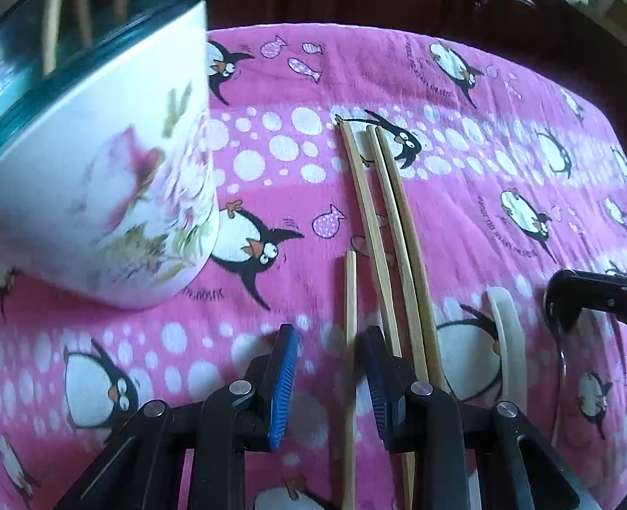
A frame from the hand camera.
Operator: For this photo, is the white floral holder located at (98,194) or the white ceramic spoon located at (512,335) closer to the camera? Tell me briefly.
Robot: the white floral holder
Operator: Is the camera closer to the spot at pixel (476,162) than to the spot at pixel (461,337)? Return a boolean.
Robot: false
Operator: How far away does the spot at pixel (123,415) sit from the point where this was shot? Tell me briefly.
Robot: The depth is 9.5 cm.
Operator: The spot at pixel (222,187) — depth? Tell me briefly.
Robot: 15.4 cm, roughly.
Operator: In three-dimensional space, how far apart are the spot at pixel (326,416) and the white floral holder located at (98,194)? Tell me briefly.
Robot: Just about 11.1 cm.
Operator: What distance separates the spot at pixel (326,416) from the camera? Tell me briefly.
Robot: The camera is 10.5 cm from the spot at pixel (326,416).
